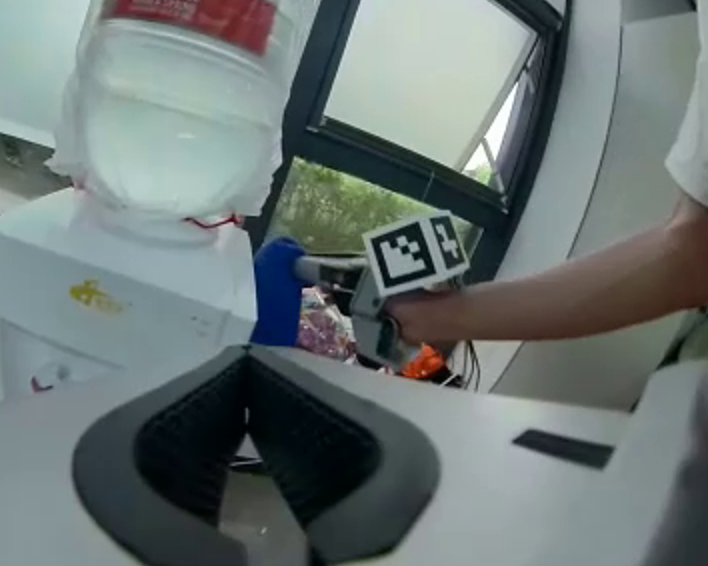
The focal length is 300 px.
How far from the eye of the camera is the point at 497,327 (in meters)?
0.310

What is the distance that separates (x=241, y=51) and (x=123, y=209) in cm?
21.1

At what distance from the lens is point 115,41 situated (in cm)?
14.8

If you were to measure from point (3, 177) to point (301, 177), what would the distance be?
113.7cm

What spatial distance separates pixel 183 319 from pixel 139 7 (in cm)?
29.5

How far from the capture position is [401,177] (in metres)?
0.963

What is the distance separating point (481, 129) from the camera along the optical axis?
115.9 centimetres

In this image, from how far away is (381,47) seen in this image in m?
0.846

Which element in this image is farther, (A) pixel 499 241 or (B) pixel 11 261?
(A) pixel 499 241

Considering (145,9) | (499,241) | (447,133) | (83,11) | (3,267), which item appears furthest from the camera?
(499,241)

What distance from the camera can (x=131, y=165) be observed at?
21.4cm

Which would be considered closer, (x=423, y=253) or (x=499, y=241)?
(x=423, y=253)

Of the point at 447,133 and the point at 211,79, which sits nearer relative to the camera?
the point at 211,79

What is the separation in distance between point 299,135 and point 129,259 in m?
0.677

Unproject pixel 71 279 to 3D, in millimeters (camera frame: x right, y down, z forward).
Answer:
(-245, 12, 195)

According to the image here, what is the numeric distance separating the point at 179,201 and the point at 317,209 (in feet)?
2.498

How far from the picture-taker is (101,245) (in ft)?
0.737

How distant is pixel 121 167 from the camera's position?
213 millimetres

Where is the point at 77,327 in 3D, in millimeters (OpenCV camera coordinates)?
(-254, 61, 216)

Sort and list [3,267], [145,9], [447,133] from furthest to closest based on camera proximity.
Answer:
1. [447,133]
2. [3,267]
3. [145,9]

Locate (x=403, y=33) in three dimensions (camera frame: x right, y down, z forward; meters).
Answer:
(0.232, -0.823, 0.848)

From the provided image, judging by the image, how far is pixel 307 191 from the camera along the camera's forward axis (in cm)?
95.9

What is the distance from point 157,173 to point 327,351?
69.6 centimetres
